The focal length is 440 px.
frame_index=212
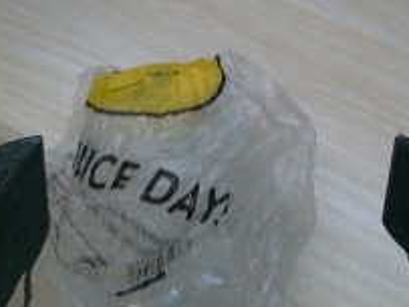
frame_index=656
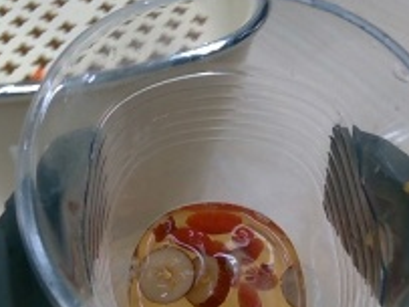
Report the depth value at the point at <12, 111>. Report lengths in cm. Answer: The point at <12, 111> sits about 13.3 centimetres away.
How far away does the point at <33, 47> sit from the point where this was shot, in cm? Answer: Approximately 17.2 centimetres.
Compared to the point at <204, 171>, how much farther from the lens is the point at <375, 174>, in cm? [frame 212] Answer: Something like 8.3 centimetres.
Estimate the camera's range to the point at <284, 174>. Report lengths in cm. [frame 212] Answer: 18.1 centimetres from the camera.
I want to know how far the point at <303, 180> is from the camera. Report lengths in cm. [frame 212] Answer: Depth: 18.8 centimetres.
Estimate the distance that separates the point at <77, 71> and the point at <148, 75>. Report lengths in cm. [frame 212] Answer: Just about 11.3 centimetres.
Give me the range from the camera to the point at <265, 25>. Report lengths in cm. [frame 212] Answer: The point at <265, 25> sits about 28.4 centimetres away.
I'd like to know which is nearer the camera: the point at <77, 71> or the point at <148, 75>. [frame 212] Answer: The point at <148, 75> is nearer.
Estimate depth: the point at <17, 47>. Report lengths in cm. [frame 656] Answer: The camera is 17.1 centimetres from the point at <17, 47>.
